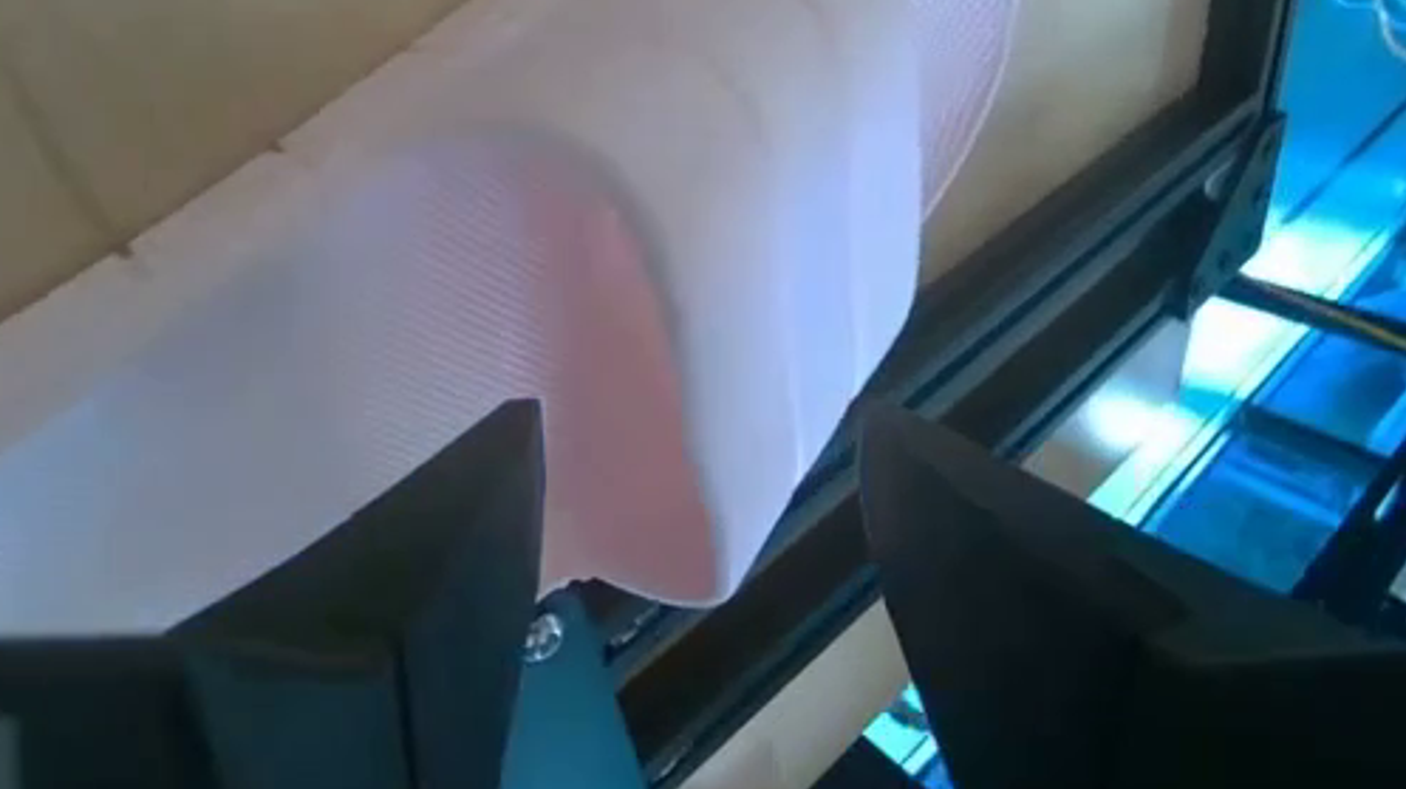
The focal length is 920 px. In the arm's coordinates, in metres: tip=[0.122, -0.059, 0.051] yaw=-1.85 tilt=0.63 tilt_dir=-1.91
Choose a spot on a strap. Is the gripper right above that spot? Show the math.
Strap: pixel (666, 323)
Going straight down, the gripper lands at: (519, 313)
Error right in the image ~ 0.012 m
Error up in the image ~ 0.004 m
Image right, in the arm's axes = (cos(yaw), sin(yaw)) = (cos(-1.85), sin(-1.85)) = (-0.276, -0.961)
Image up, in the arm's axes = (-sin(yaw), cos(yaw)) = (0.961, -0.276)
Move = error right * image right + error up * image up = 0.012 * (-0.276, -0.961) + 0.004 * (0.961, -0.276) = (0.001, -0.013) m
Goal = tip + move = (0.122, -0.059) + (0.001, -0.013) = (0.123, -0.072) m
Distance to move = sqrt(0.001**2 + (-0.013)**2) = 0.013 m
Lined up (within 0.02 m)? 0.013 < 0.02, so yes
